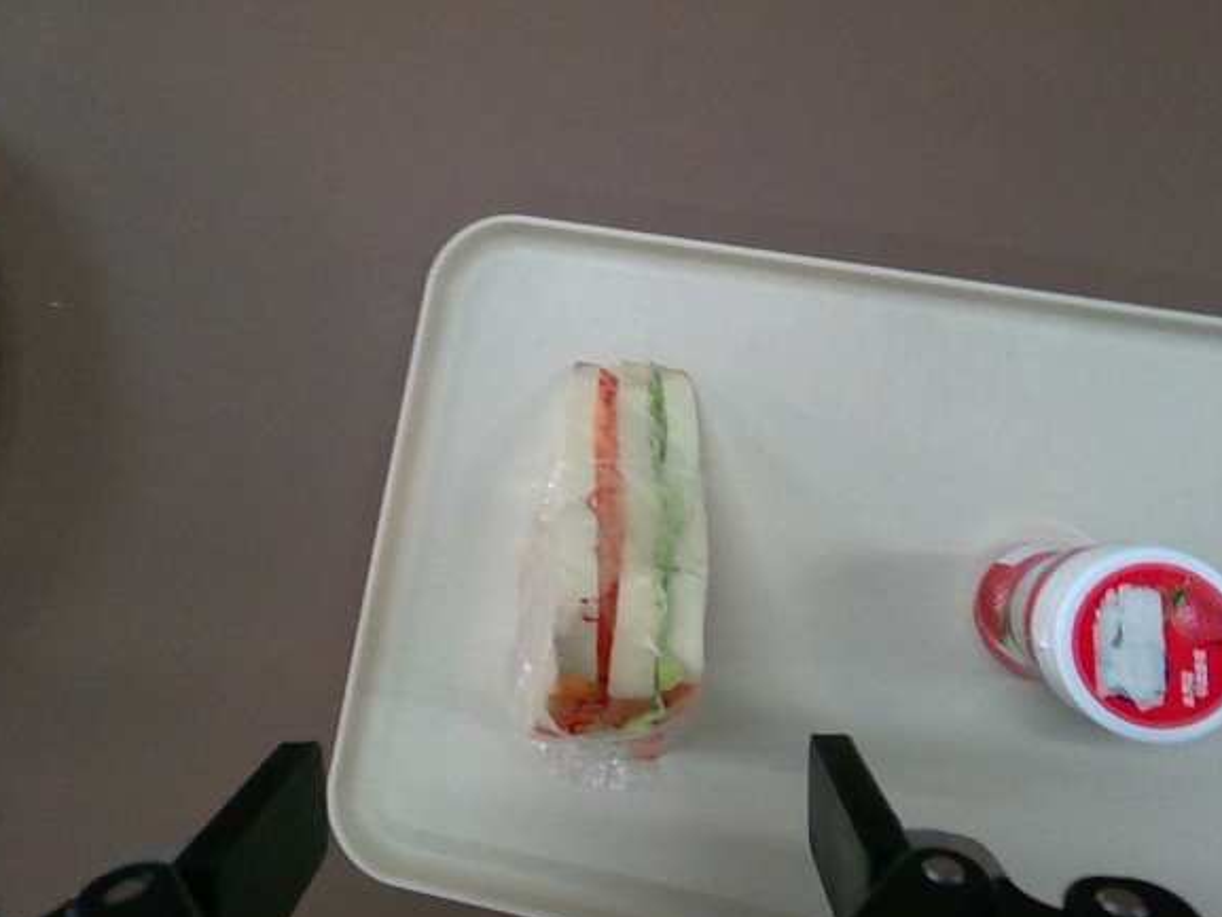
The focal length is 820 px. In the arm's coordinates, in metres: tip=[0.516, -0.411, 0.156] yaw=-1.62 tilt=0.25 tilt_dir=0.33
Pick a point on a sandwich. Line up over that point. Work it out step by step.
Sandwich: pixel (621, 558)
Spot straight below the gripper: (604, 645)
Error right in the image: about 0.005 m
Error up in the image: about 0.024 m
Image right, in the arm's axes = (cos(yaw), sin(yaw)) = (cos(-1.62), sin(-1.62)) = (-0.049, -0.999)
Image up, in the arm's axes = (-sin(yaw), cos(yaw)) = (0.999, -0.049)
Move = error right * image right + error up * image up = 0.005 * (-0.049, -0.999) + 0.024 * (0.999, -0.049) = (0.024, -0.006) m
New position = tip + move = (0.516, -0.411) + (0.024, -0.006) = (0.540, -0.417) m
Distance to move = sqrt(0.024^2 + (-0.006)^2) = 0.025 m
Lined up before moving (within 0.02 m)? 0.025 >= 0.02, so no
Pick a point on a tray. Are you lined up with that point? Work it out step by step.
Tray: pixel (850, 371)
Spot straight below the gripper: (604, 645)
Error right in the image: about 0.088 m
Error up in the image: about 0.090 m
Image right, in the arm's axes = (cos(yaw), sin(yaw)) = (cos(-1.62), sin(-1.62)) = (-0.049, -0.999)
Image up, in the arm's axes = (-sin(yaw), cos(yaw)) = (0.999, -0.049)
Move = error right * image right + error up * image up = 0.088 * (-0.049, -0.999) + 0.090 * (0.999, -0.049) = (0.086, -0.092) m
New position = tip + move = (0.516, -0.411) + (0.086, -0.092) = (0.602, -0.503) m
Distance to move = sqrt(0.086^2 + (-0.092)^2) = 0.126 m
Lined up (within 0.02 m)? 0.126 >= 0.02, so no
